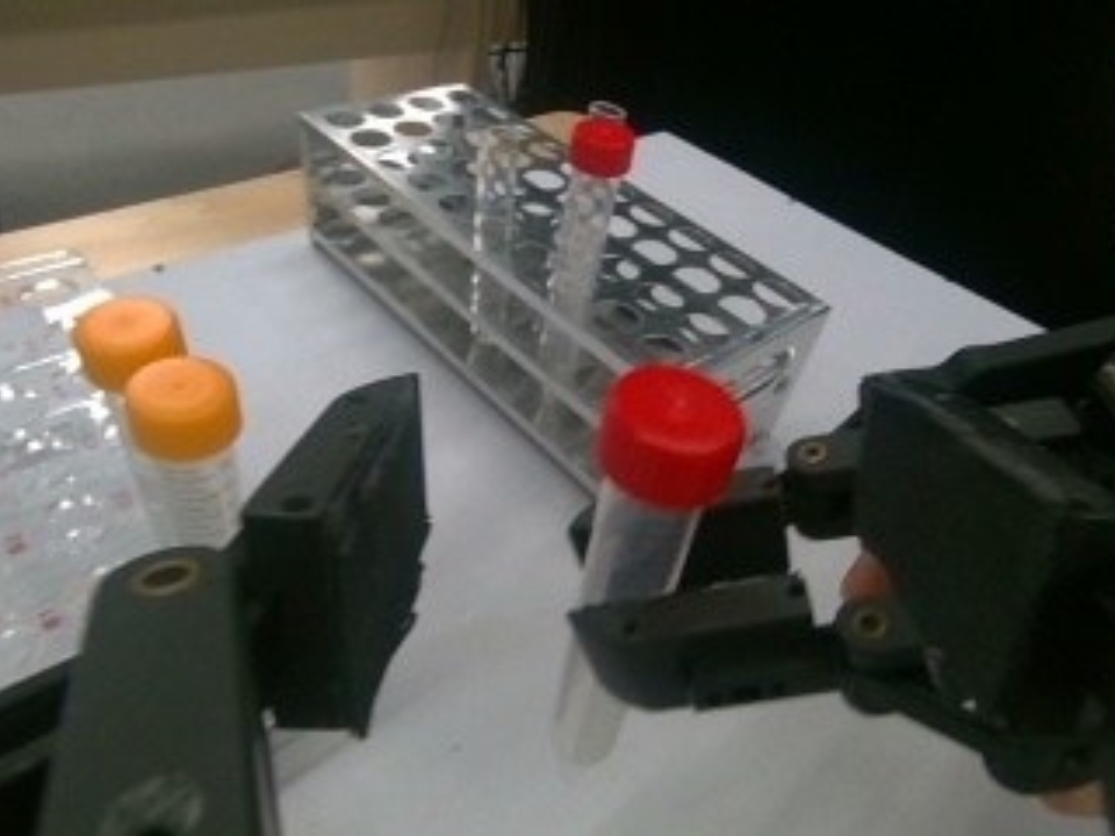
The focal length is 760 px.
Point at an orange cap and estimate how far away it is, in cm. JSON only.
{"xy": [182, 409], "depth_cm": 14.5}
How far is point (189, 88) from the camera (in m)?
2.182
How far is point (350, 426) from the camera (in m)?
0.089
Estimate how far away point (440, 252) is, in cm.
33.4
